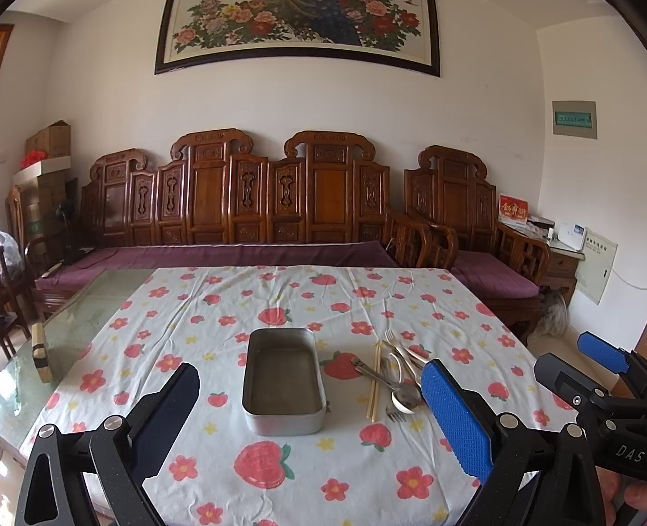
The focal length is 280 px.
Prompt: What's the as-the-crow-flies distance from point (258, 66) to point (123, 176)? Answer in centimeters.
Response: Point (258, 66) and point (123, 176) are 109 cm apart.

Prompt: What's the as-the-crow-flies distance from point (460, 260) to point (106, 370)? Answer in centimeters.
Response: Point (460, 260) and point (106, 370) are 154 cm apart.

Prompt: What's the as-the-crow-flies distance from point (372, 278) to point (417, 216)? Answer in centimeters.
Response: Point (372, 278) and point (417, 216) are 71 cm apart.

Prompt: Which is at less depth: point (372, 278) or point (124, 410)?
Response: Between point (372, 278) and point (124, 410), the one more in the foreground is point (124, 410).

